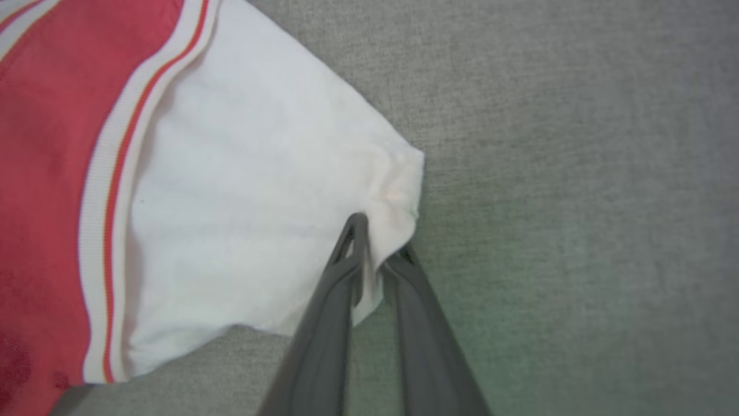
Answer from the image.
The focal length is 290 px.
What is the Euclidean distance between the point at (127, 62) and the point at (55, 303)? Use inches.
approximately 3.8 in

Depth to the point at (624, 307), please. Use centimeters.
approximately 8.8 cm

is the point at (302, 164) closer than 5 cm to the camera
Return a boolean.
false

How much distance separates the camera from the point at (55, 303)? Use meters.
approximately 0.100 m

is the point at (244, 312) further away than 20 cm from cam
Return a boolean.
false

